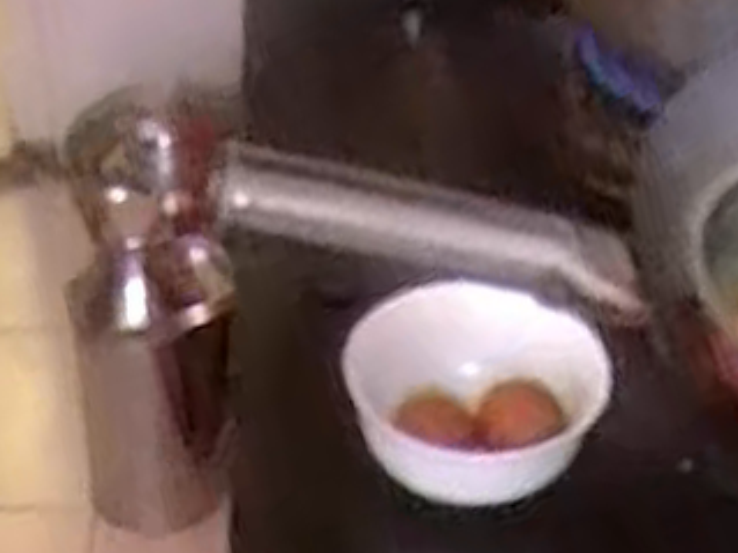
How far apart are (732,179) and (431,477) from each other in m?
0.184

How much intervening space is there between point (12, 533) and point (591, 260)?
4.270 feet

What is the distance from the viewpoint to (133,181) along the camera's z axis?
5.687 ft

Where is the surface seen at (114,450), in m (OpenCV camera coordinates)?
(-0.274, 0.187, 1.765)

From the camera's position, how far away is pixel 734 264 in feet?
2.508

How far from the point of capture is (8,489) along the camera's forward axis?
1887mm

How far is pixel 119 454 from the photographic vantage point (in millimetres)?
1757

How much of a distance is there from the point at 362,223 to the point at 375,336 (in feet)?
0.483

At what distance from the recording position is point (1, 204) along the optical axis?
214.8 cm

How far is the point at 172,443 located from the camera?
173.1cm

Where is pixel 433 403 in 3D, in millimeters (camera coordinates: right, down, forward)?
(30, 59, 776)

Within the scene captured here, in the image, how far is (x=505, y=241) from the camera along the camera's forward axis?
0.666m

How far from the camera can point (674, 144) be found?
30.81 inches

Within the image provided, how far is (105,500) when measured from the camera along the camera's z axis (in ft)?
5.948

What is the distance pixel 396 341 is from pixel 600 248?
0.146m

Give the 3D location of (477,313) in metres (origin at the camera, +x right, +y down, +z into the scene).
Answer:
(0.051, 0.018, 0.800)

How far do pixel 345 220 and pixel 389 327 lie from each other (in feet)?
0.485
